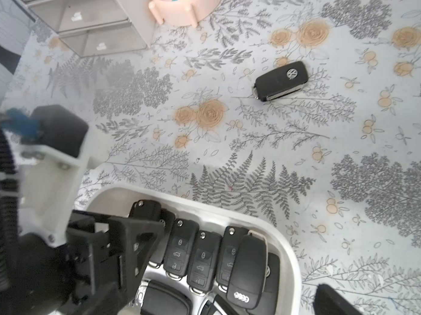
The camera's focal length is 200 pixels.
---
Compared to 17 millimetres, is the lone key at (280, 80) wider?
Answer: Yes
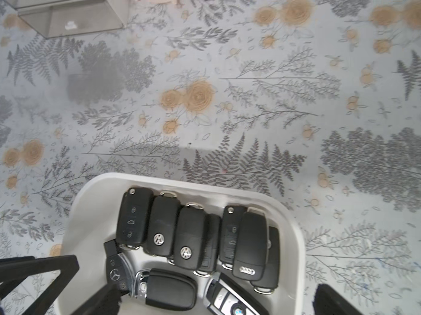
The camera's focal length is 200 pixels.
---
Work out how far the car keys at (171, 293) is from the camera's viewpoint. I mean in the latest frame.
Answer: 243 millimetres
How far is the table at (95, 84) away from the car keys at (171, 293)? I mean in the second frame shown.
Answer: 314 millimetres
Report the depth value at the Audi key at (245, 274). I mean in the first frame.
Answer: 206 millimetres
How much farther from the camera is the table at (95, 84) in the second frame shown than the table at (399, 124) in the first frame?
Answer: 96 millimetres
